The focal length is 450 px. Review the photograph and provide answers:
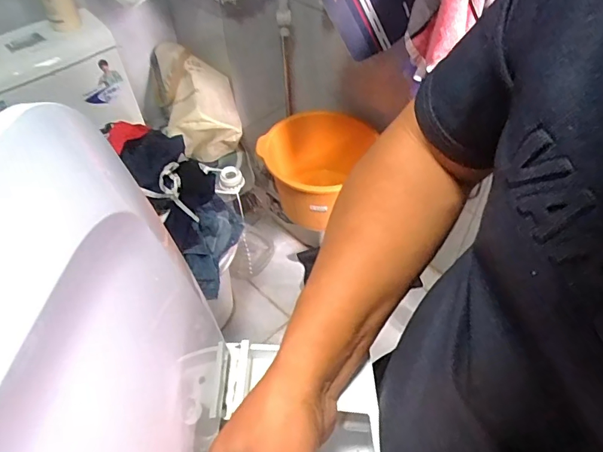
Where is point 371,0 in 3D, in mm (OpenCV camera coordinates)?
(124, -401, 803)

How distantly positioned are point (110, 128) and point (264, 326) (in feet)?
2.485

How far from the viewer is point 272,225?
1.505 meters

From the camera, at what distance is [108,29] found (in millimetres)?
1054

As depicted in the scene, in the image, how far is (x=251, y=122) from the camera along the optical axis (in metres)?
1.380

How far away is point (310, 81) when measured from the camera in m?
1.252

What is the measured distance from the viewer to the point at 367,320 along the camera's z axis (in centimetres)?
34.4

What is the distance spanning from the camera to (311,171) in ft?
4.555

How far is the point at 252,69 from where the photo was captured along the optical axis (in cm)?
123.7

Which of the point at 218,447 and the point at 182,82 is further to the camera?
the point at 182,82

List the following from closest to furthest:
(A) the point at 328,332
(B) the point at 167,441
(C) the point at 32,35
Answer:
(A) the point at 328,332, (B) the point at 167,441, (C) the point at 32,35

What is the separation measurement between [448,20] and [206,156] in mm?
802

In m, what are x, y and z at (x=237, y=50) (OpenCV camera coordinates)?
(-0.164, -0.451, 1.165)

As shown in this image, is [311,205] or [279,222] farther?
[279,222]

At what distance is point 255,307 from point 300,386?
1.117 meters

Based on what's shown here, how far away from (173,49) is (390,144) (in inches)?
37.84

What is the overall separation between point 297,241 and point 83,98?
800 mm

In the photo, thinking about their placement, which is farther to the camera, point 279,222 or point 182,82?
point 279,222

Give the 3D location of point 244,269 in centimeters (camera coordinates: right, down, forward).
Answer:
(-18.3, 13.9, 145.5)

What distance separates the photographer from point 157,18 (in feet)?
3.329

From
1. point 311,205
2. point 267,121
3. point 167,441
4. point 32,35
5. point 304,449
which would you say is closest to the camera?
point 304,449

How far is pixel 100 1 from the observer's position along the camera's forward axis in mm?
969

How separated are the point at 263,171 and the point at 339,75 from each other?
37.4 cm
